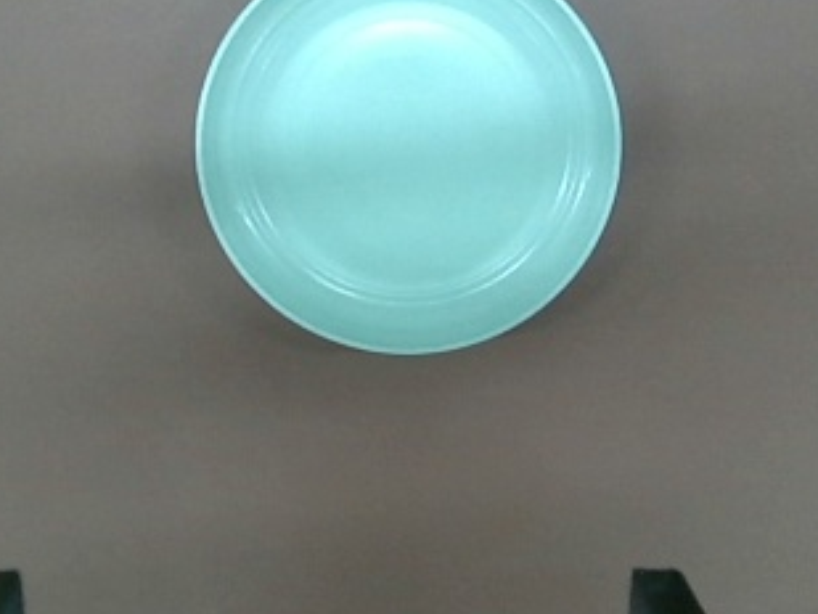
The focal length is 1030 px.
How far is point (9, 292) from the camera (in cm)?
51.9
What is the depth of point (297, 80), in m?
0.488
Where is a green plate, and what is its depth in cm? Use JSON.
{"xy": [414, 120], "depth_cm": 49.3}
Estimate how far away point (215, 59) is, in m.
0.469
